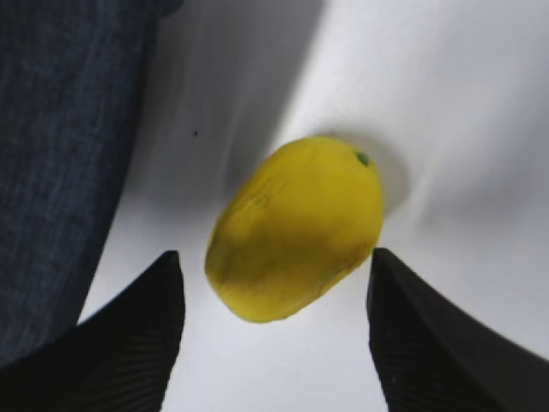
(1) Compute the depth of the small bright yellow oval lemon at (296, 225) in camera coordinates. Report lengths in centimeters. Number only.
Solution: 12.0
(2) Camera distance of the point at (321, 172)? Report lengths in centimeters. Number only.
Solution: 12.1
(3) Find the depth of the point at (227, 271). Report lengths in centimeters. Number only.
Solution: 13.1
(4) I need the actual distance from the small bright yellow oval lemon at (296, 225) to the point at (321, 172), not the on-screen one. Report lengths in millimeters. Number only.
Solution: 17
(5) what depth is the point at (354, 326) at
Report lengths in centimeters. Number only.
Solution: 16.8
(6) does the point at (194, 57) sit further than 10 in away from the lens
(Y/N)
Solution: N
